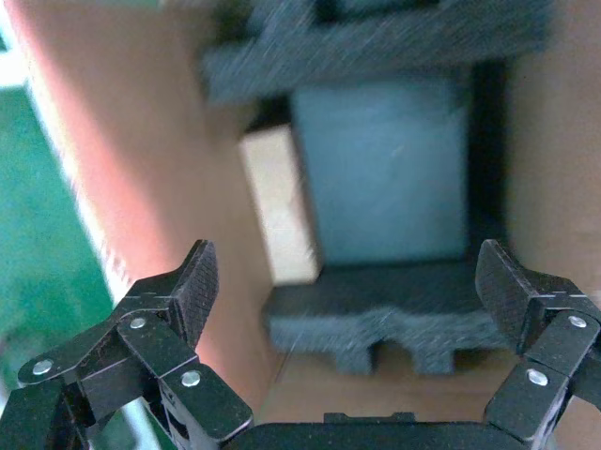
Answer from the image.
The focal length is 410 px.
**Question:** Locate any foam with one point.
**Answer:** (386, 320)

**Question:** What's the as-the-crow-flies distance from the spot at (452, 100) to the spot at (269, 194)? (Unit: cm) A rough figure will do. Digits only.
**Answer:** 21

